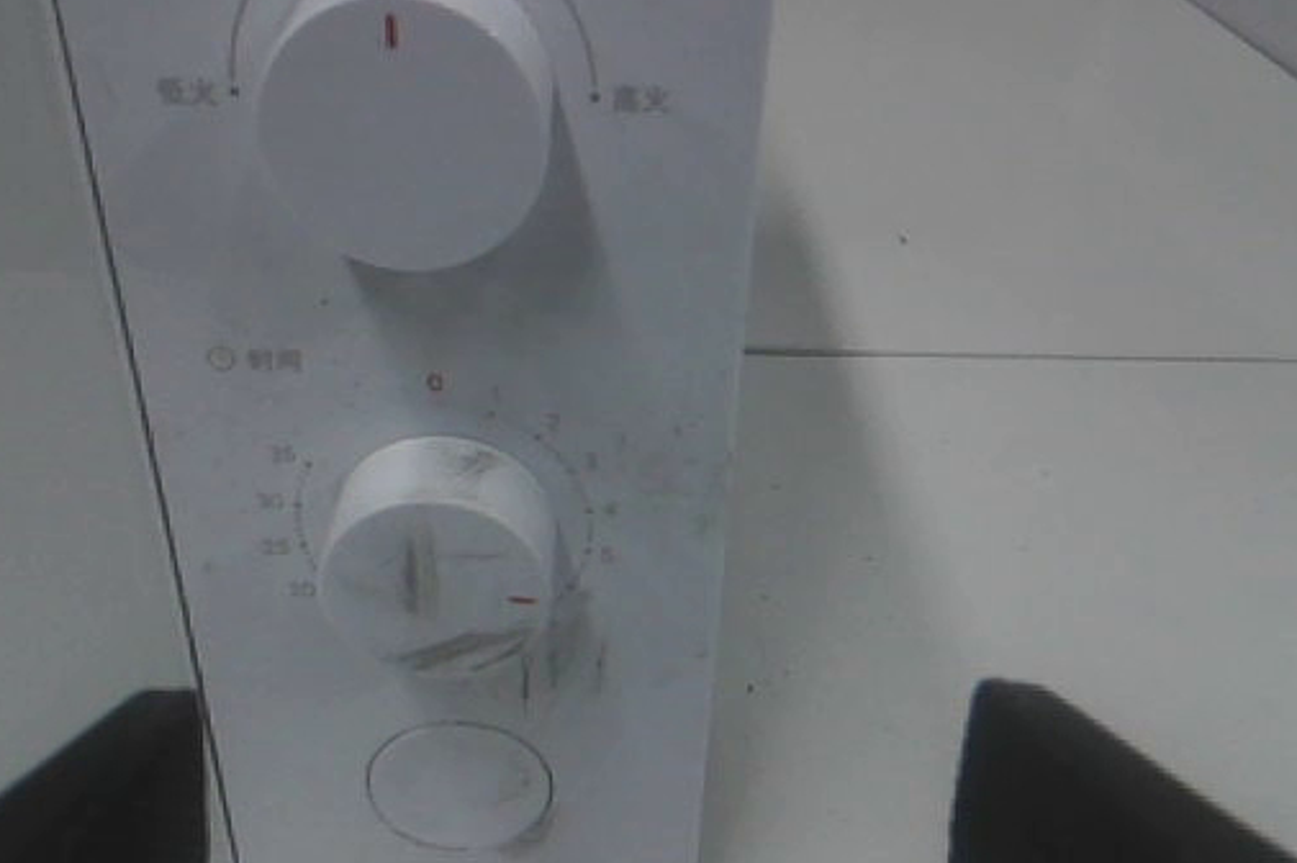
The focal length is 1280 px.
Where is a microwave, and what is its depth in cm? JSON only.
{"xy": [252, 255], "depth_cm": 18.7}
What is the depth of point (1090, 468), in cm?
43.1
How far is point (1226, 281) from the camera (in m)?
0.55
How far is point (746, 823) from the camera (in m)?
0.30
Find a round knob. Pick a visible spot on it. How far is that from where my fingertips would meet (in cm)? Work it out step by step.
Where the fingertips would meet: at (583, 776), depth ≈ 12.0 cm
Round knob: at (407, 88), depth ≈ 15.6 cm
Ahead = object depth − fingertip depth = 15.6 − 12.0 = 3.6 cm
Right of the fingertips ≈ -2.1 cm
Down from the fingertips ≈ -7.4 cm
Straight-line distance = √(ahead² + right² + down²) = √(3.6² + (-2.1)² + (-7.4)²) = 8.5 cm
